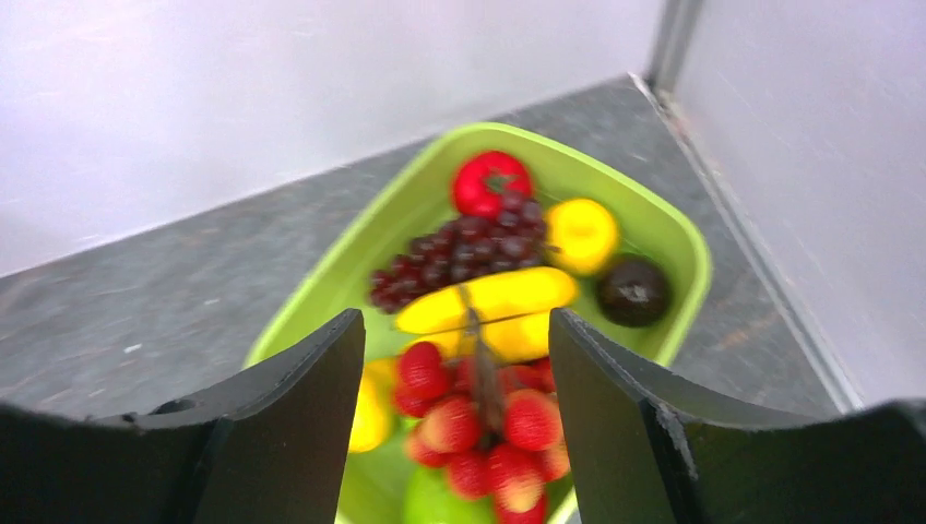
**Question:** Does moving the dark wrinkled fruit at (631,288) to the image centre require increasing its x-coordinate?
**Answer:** no

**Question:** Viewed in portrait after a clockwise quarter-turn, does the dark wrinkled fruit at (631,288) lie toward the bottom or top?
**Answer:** bottom

